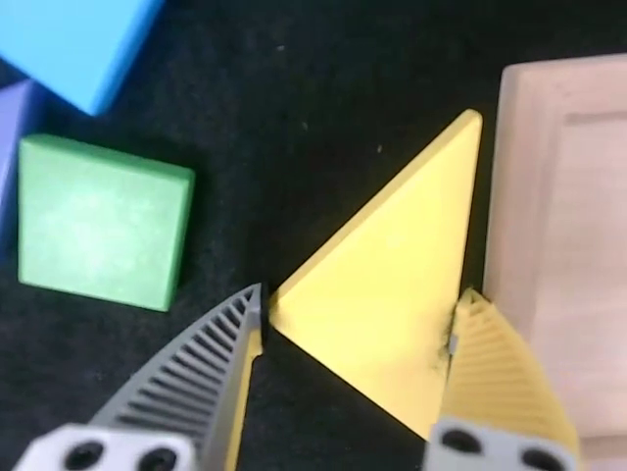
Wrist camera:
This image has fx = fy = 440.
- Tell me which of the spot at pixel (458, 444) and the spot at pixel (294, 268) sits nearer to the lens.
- the spot at pixel (458, 444)
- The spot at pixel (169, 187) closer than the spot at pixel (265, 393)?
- yes
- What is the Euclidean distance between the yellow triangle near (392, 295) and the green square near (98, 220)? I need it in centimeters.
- 6.8 cm
